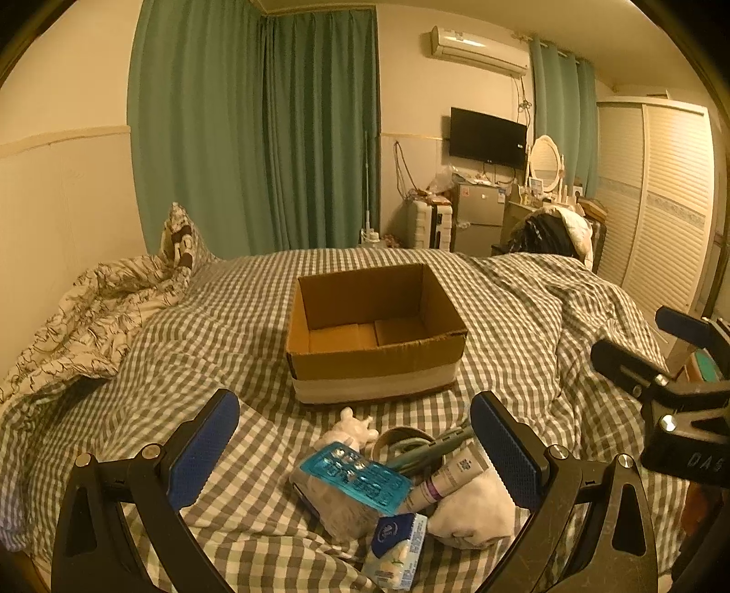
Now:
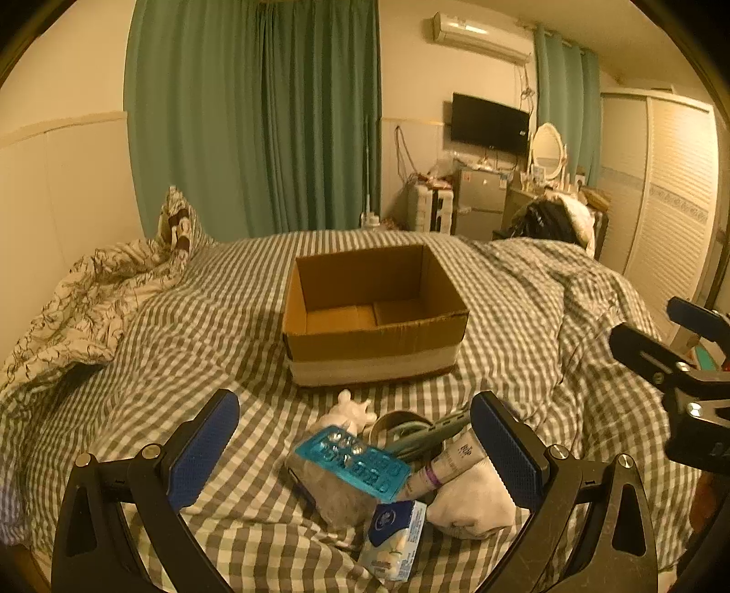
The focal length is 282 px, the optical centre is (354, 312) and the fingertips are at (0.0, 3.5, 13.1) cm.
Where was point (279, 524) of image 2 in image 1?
[285, 536]
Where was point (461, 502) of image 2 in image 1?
[461, 514]
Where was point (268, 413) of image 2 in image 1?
[273, 430]
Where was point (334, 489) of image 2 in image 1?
[338, 503]
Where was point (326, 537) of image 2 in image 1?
[331, 549]
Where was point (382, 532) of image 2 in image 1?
[384, 544]
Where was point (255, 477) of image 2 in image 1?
[261, 492]
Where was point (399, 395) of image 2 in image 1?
[400, 412]
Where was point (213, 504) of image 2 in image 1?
[221, 518]
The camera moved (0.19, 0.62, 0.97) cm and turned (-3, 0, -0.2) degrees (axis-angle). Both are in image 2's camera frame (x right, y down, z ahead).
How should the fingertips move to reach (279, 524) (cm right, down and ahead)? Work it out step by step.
In image 1: (285, 536)
Lens distortion: too large to triangulate
Depth ≈ 16.6 cm
Right of the camera ≈ -5.8 cm
Down from the camera ≈ 16.3 cm
Offset = (right, down, depth) − fingertips = (-5.8, 16.3, 16.6) − (0.0, 3.5, 13.1) = (-5.8, 12.8, 3.5) cm
If I closed now, would that point be between the fingertips? no
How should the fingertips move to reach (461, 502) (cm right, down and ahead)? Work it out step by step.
In image 1: (461, 514)
Lens distortion: too large to triangulate
Depth ≈ 17.1 cm
Right of the camera ≈ 8.3 cm
Down from the camera ≈ 14.8 cm
Offset = (right, down, depth) − fingertips = (8.3, 14.8, 17.1) − (0.0, 3.5, 13.1) = (8.3, 11.3, 4.0) cm
If I closed now, would that point be between the fingertips? no
